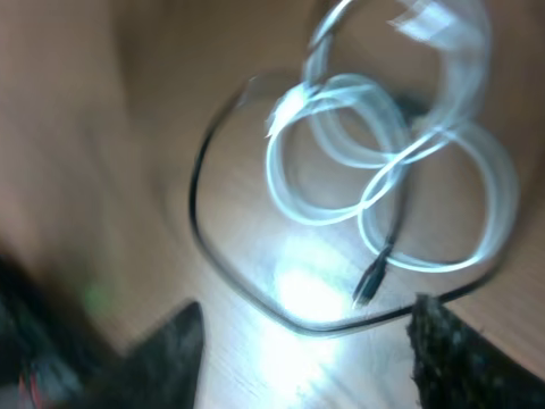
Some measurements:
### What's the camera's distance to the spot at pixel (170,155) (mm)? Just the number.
276

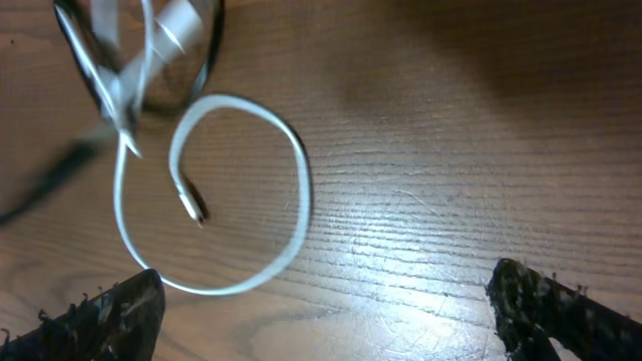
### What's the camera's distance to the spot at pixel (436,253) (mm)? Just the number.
170

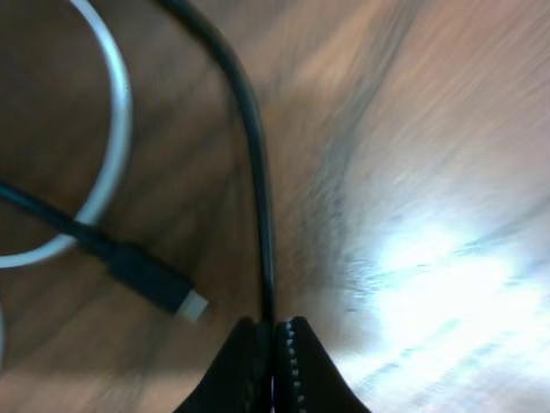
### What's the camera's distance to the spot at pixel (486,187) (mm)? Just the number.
102

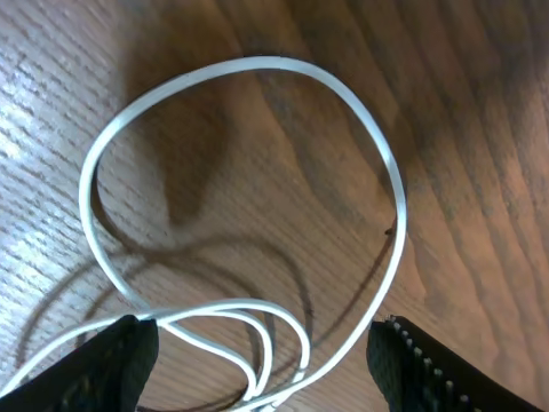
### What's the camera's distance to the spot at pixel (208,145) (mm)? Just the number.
104

